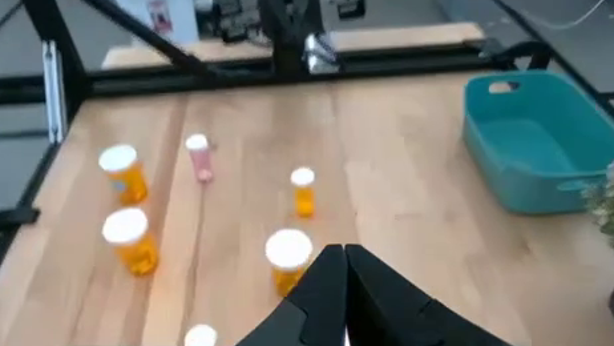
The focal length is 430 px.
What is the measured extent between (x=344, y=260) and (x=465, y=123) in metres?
0.54

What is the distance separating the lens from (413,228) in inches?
20.04

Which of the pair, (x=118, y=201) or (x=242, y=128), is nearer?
(x=118, y=201)

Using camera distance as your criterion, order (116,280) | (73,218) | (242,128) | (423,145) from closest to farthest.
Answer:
(116,280)
(73,218)
(423,145)
(242,128)

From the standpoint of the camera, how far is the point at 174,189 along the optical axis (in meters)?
0.57

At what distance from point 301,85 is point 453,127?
26.2 cm

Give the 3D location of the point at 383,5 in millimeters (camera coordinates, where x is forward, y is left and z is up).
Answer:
(2683, -468, 1025)

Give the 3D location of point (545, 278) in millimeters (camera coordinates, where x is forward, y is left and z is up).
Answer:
(454, -252, -112)

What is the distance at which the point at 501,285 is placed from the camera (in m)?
0.45

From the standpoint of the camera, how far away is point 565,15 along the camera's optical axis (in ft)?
8.14

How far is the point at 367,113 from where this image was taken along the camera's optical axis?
0.68 metres

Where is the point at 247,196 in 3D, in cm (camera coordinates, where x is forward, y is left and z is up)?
(55.7, 7.7, -3.0)

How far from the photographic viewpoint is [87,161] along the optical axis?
619mm

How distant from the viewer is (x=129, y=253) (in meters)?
0.45

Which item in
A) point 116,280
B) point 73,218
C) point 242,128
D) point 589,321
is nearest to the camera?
point 589,321

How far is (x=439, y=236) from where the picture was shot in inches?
19.67

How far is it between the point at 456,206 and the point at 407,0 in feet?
8.19

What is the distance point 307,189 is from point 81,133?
40.3cm

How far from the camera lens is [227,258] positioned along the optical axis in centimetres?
48.7

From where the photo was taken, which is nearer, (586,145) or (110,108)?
(586,145)

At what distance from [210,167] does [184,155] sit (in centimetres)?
6.6

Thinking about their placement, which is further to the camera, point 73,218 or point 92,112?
point 92,112

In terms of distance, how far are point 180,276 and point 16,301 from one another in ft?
0.58
